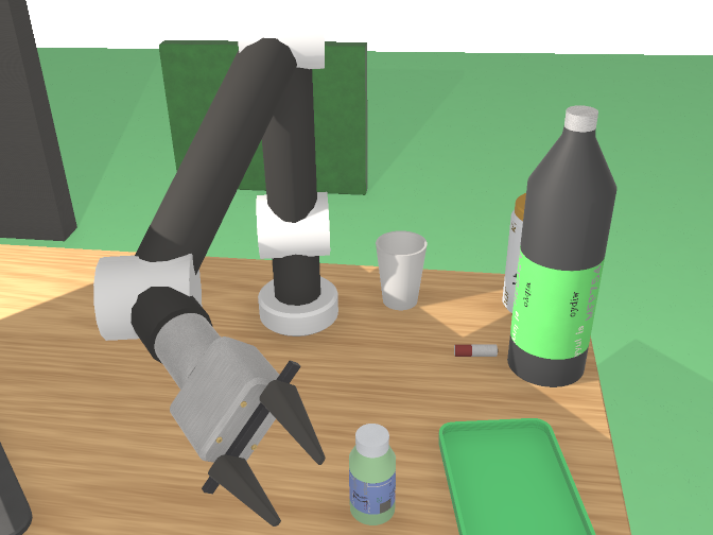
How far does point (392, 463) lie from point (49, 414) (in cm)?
40.8

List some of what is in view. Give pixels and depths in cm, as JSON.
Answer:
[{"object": "bottle", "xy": [372, 476], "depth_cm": 69.2}, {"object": "battery", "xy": [475, 350], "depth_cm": 93.2}, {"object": "cup", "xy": [400, 268], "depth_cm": 98.3}]

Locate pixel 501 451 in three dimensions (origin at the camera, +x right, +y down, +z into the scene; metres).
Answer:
(0.148, 0.188, 0.802)

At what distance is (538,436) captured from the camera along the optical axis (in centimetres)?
82.0

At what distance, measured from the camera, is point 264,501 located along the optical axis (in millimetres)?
558

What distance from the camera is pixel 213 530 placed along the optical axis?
72.0 cm

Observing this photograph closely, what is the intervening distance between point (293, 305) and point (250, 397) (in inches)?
15.75

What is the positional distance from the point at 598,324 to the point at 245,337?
184.0cm

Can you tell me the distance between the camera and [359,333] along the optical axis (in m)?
0.982

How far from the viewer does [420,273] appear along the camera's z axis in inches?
39.60

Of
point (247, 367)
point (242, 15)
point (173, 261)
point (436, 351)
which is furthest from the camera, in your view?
point (436, 351)

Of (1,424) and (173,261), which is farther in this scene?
(1,424)

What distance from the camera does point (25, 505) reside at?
73.2cm

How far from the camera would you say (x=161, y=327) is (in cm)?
65.7

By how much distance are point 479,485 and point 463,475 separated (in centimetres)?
1.9

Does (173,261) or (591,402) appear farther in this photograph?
(591,402)

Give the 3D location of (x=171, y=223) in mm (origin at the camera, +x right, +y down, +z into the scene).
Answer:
(-171, -41, 709)

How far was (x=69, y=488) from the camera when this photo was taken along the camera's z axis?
0.763 m
